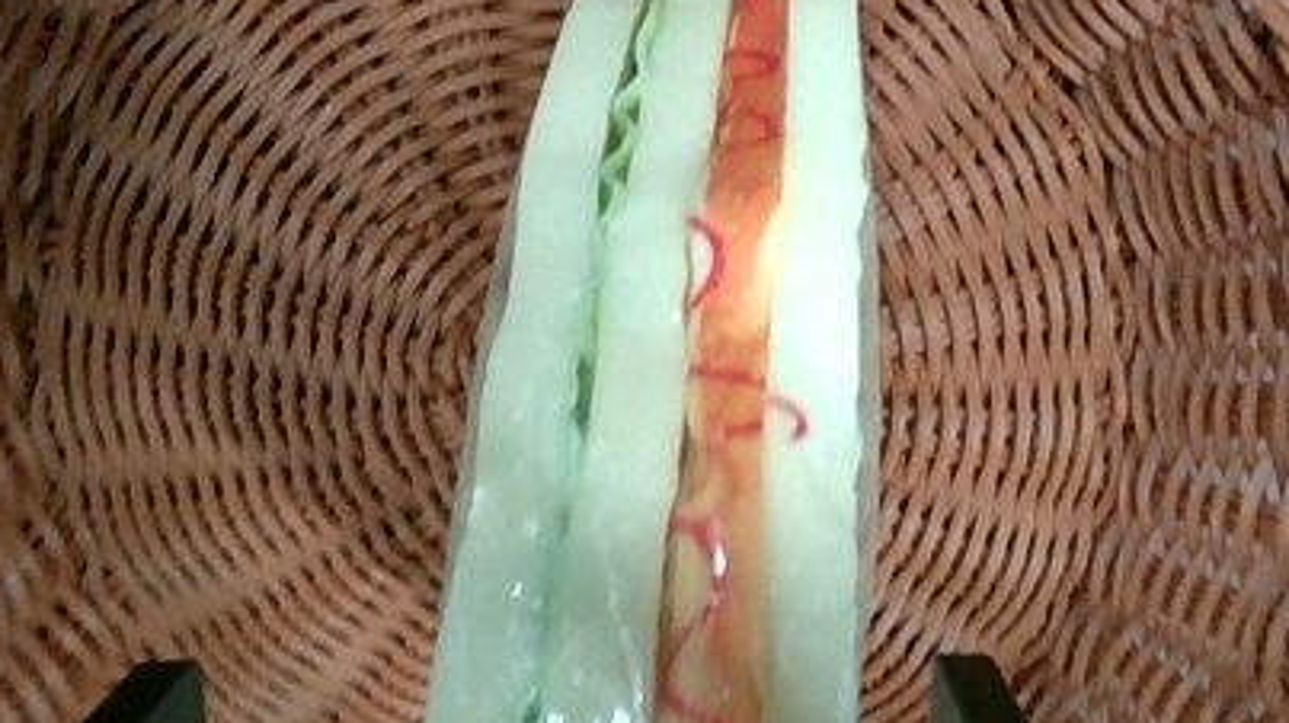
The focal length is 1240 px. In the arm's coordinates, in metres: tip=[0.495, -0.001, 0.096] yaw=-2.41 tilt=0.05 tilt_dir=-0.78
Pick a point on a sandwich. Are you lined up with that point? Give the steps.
Sandwich: at (670, 497)
Where the gripper would land: (649, 685)
Error right in the image ≈ 0.004 m
Error up in the image ≈ 0.027 m
Image right, in the arm's axes = (cos(yaw), sin(yaw)) = (cos(-2.41), sin(-2.41)) = (-0.744, -0.668)
Image up, in the arm's axes = (-sin(yaw), cos(yaw)) = (0.668, -0.744)
Move = error right × image right + error up × image up = 0.004 × (-0.744, -0.668) + 0.027 × (0.668, -0.744) = (0.015, -0.023) m
New position = tip + move = (0.495, -0.001) + (0.015, -0.023) = (0.510, -0.024) m
Length of the move = √(0.015² + (-0.023)²) = 0.027 m
Lined up (within 0.02 m)? 0.027 ≥ 0.02, so no
